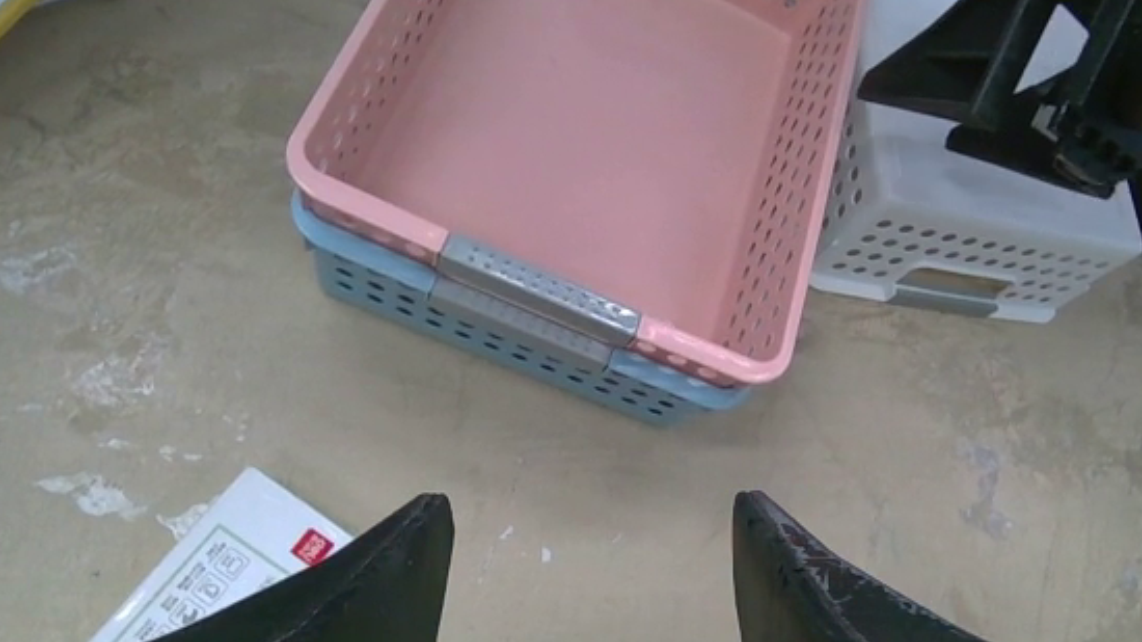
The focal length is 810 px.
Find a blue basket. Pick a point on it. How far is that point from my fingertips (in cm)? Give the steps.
Where the fingertips would meet: pixel (590, 511), depth ≈ 14.8 cm
Blue basket: pixel (360, 273), depth ≈ 34.0 cm
Forward = object depth - fingertip depth = 34.0 - 14.8 = 19.2 cm
Right of the fingertips ≈ -10.8 cm
Down from the fingertips ≈ -6.8 cm
Total distance = √(forward² + right² + down²) = √(19.2² + (-10.8)² + (-6.8)²) = 23.1 cm
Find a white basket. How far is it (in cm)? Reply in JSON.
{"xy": [931, 227], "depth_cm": 45.6}
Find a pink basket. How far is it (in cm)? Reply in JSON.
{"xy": [580, 102], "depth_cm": 44.8}
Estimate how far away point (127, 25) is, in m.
0.409
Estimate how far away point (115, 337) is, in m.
0.360
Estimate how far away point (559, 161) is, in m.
0.434
